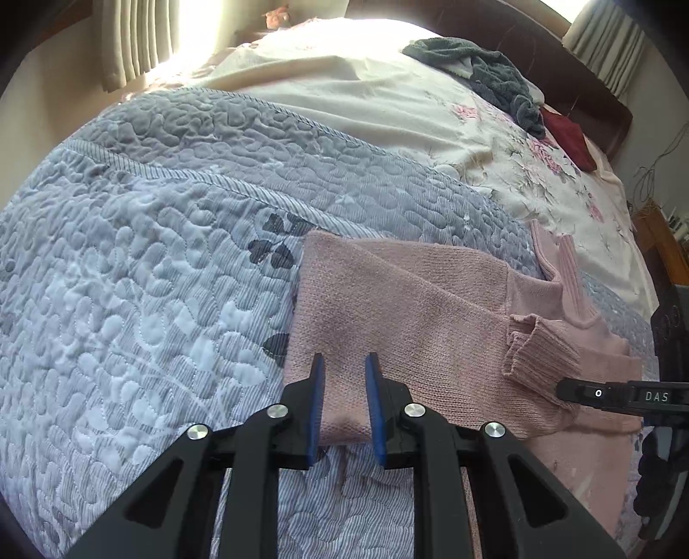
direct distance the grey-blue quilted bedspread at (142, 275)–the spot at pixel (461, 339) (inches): 10
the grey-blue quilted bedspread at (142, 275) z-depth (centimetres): 15
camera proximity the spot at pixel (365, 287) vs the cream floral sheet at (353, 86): spot at pixel (365, 287)
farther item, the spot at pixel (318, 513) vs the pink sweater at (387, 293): pink sweater at (387, 293)
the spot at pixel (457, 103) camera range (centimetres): 47
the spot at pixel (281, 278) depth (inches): 7
